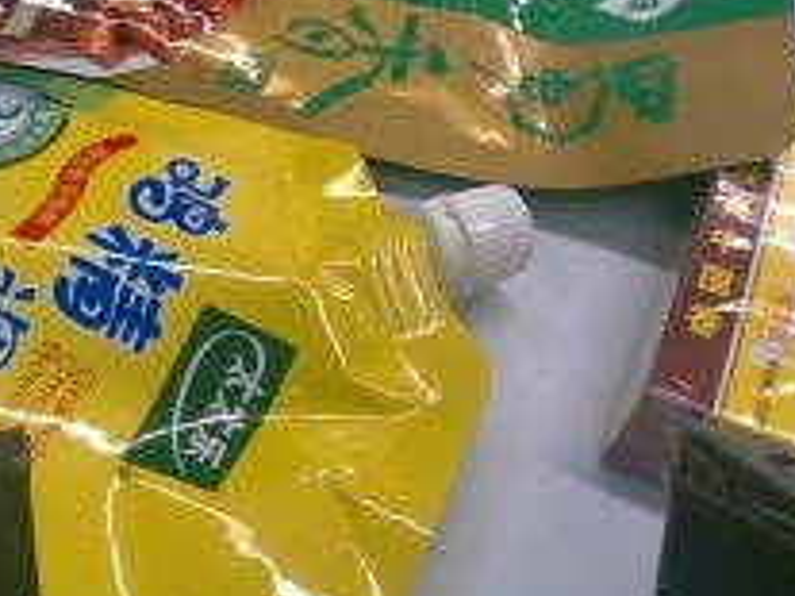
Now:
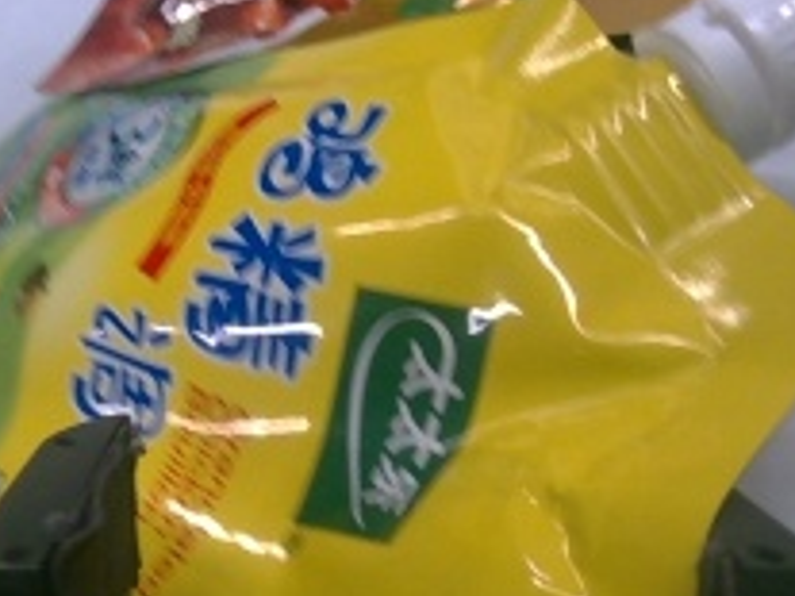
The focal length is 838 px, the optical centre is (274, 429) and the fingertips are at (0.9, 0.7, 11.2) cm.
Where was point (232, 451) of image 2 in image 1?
[72, 397]
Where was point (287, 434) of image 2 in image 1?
[124, 394]
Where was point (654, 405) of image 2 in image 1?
[384, 430]
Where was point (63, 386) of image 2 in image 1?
out of view
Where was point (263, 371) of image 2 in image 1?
[114, 342]
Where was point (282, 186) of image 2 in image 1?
[149, 211]
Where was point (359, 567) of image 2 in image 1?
[178, 500]
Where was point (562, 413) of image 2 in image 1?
[327, 421]
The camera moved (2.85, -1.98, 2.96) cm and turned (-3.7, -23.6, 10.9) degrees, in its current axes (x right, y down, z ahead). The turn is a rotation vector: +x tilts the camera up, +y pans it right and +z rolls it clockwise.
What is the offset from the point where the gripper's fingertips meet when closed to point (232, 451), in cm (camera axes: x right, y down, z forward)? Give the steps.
Match in image 1: (72, 397)
Lens distortion: small
Corrected for the turn = (72, 397) rotated by (3.7, 23.6, -10.9) degrees = (413, 348)
Shift in x = 413 − 232 = 181 px
Pixels from centre = 413 − 274 = 139 px
Depth = (focal length × move right − pixels from centre × move ahead) ÷ shift = (838 × 2.85 − 139 × 2.96) ÷ 181 = (2388.3 − 411.44) ÷ 181 = 1976.86 ÷ 181 = 10.9 cm
Right of the camera = (x − centre x) × depth ÷ focal length = (232 − 274) × 10.9 ÷ 838 = -0.5 cm
Down from the camera = (y − centre y) × depth ÷ focal length = (451 − 429) × 10.9 ÷ 838 = 0.3 cm
From the fingertips = (right, down, depth) − fingertips = (-0.5, 0.3, 10.9) − (0.9, 0.7, 11.2) = (-1.4, -0.4, -0.3) cm
Is that point where the fingertips would close? yes
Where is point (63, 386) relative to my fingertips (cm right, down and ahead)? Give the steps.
Match in image 1: out of view, so can't triangulate
Estimated depth ≈ 13.7 cm
Right of the camera = (x − centre x) × depth ÷ focal length = (63 − 274) × 13.7 ÷ 838 = -3.4 cm
Down from the camera = (y − centre y) × depth ÷ focal length = (386 − 429) × 13.7 ÷ 838 = -0.7 cm
From the fingertips = (right, down, depth) − fingertips = (-3.4, -0.7, 13.7) − (0.9, 0.7, 11.2) = (-4.3, -1.4, 2.5) cm
Is that point where the fingertips would close? no
